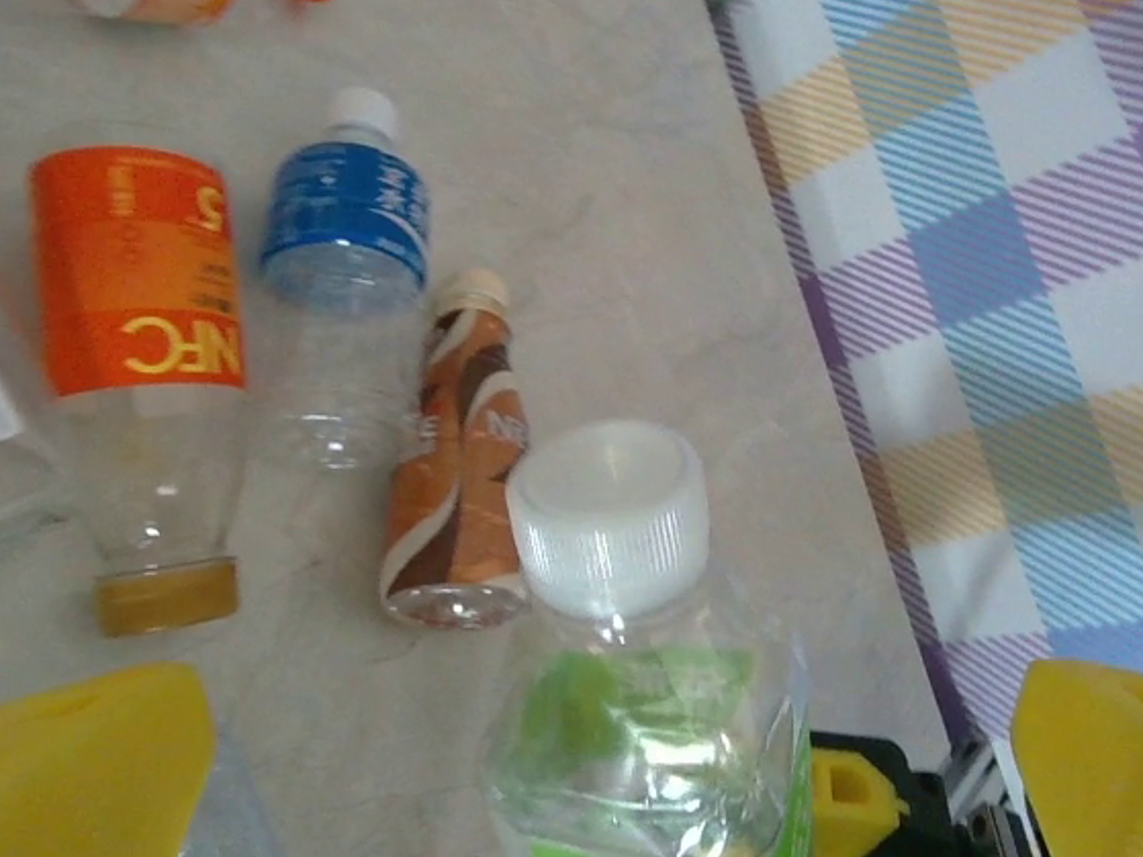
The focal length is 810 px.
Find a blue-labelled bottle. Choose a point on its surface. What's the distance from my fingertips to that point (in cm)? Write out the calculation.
Where the fingertips would meet: pixel (610, 705), depth ≈ 9.3 cm
Blue-labelled bottle: pixel (344, 271), depth ≈ 30.7 cm
Forward = object depth − fingertip depth = 30.7 − 9.3 = 21.4 cm
Right of the fingertips ≈ -10.0 cm
Down from the fingertips ≈ -8.5 cm
Distance = √(forward² + right² + down²) = √(21.4² + (-10.0)² + (-8.5)²) = 25.1 cm
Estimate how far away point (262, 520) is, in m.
0.306
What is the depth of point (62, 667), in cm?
24.8
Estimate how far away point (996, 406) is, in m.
0.660
